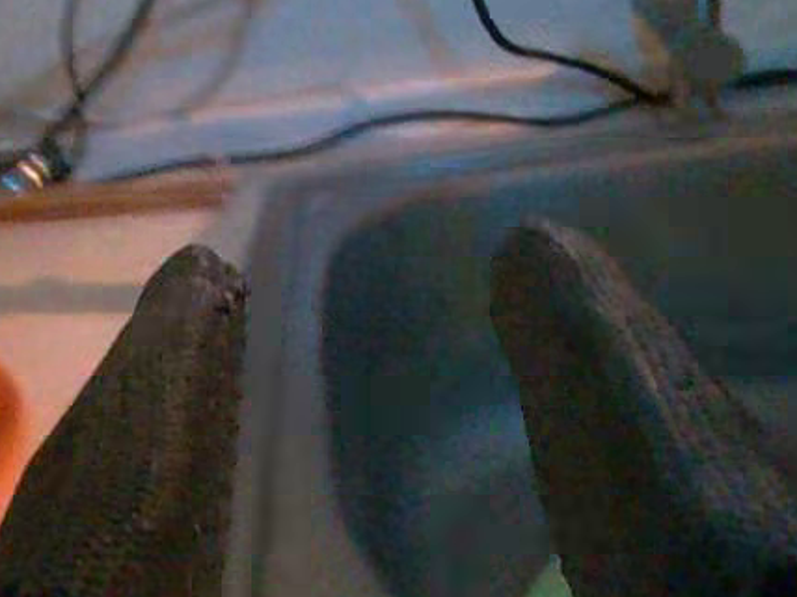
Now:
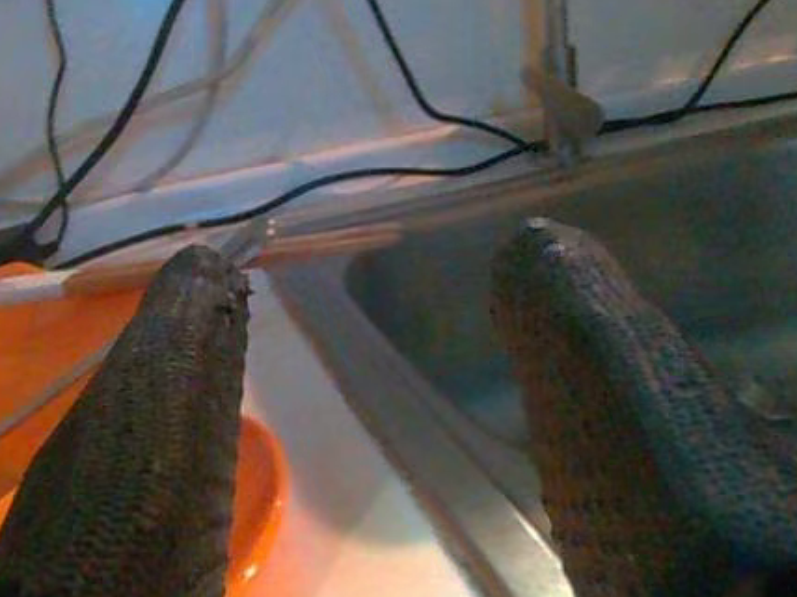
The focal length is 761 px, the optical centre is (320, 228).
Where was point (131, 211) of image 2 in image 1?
[157, 139]
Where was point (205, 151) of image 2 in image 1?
[244, 77]
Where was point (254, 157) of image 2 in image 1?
[301, 87]
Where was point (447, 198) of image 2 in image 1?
[517, 153]
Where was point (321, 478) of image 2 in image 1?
hidden
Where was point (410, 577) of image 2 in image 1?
out of view
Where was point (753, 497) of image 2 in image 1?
on the gripper
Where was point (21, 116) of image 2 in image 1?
[40, 26]
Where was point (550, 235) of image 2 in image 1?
on the gripper
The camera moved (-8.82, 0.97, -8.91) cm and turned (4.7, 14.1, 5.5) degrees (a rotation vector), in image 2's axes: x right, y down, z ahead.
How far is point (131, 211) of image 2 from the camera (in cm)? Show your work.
Match in image 1: (157, 139)
Lens distortion: small
Without the rotation = (157, 139) rotated by (-4.7, -14.1, -5.5) degrees = (-58, 224)
Parallax in x = -58 - 131 = -189 px
Pixels from centre = -58 - 320 = -378 px
Depth = (focal length · move right - pixels from centre · move ahead) / parallax = (761 · (-8.82) - (-378) · (-8.91)) / (-189) = (-6712.02 - 3367.98) / (-189) = -10080 / (-189) = 53.3 cm
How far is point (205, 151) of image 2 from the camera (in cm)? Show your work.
Match in image 1: (244, 77)
Lens distortion: small
Without the rotation = (244, 77) rotated by (-4.7, -14.1, -5.5) degrees = (36, 152)
Parallax in x = 36 - 205 = -169 px
Pixels from centre = 36 - 320 = -284 px
Depth = (focal length · move right - pixels from centre · move ahead) / parallax = (761 · (-8.82) - (-284) · (-8.91)) / (-169) = (-6712.02 - 2530.44) / (-169) = -9242.46 / (-169) = 54.7 cm
